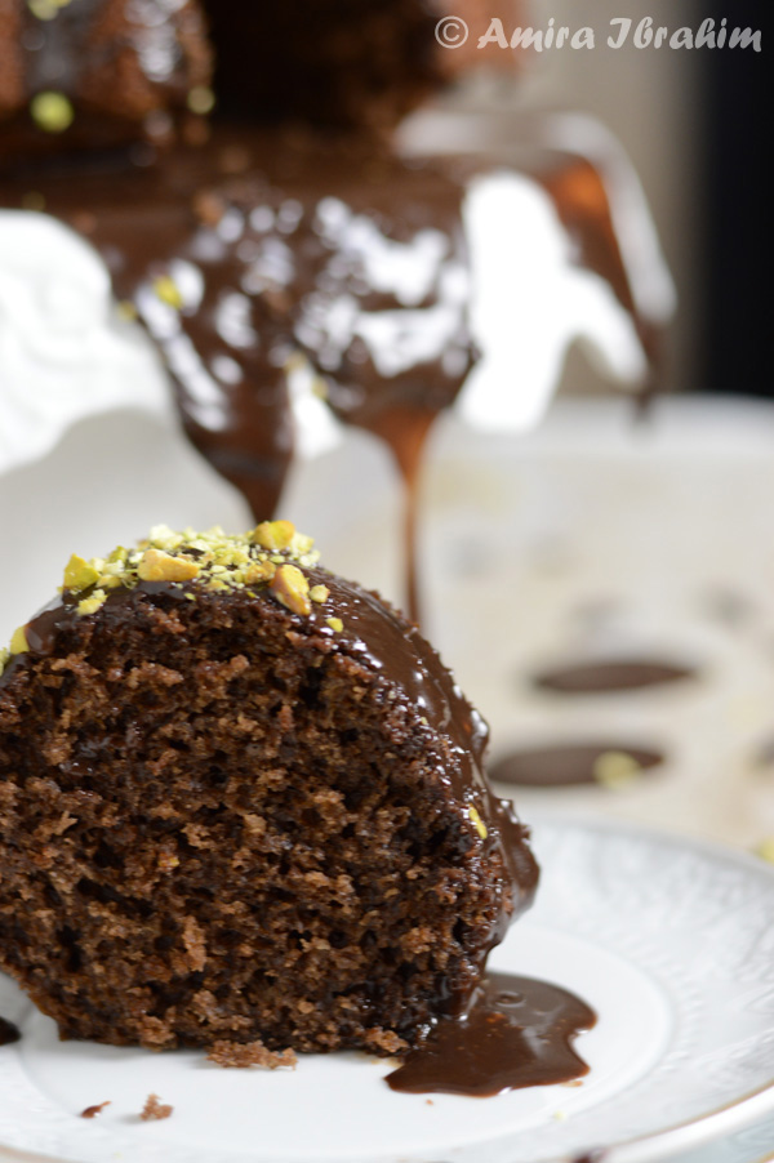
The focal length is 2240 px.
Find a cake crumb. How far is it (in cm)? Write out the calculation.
Position in the image: (250, 1055)
Opposite edges: (209, 1052), (297, 1059)
Size in pixels = √((297 - 209)² + (1059 - 1052)²) = 88 px
Physical size ≈ 1.2 cm
Depth = focal length · physical size / size in pixels = 2240 · 1.2 / 88 = 30.5 cm
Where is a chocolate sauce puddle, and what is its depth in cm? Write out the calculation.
Position in the image: (499, 1043)
Opposite edges: (388, 1082), (592, 1010)
Size in pixels = √((592 - 388)² + (1082 - 1010)²) = 216 px
Physical size ≈ 3.0 cm
Depth = focal length · physical size / size in pixels = 2240 · 3.0 / 216 = 31.1 cm
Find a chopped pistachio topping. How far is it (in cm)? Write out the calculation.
Position in the image: (203, 565)
Opposite edges: (66, 570), (316, 560)
Size in pixels = √((316 - 66)² + (570 - 560)²) = 250 px
Physical size ≈ 3.5 cm
Depth = focal length · physical size / size in pixels = 2240 · 3.5 / 250 = 31.4 cm
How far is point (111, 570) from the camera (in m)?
0.309
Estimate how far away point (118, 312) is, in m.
0.408
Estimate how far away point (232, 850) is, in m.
0.311
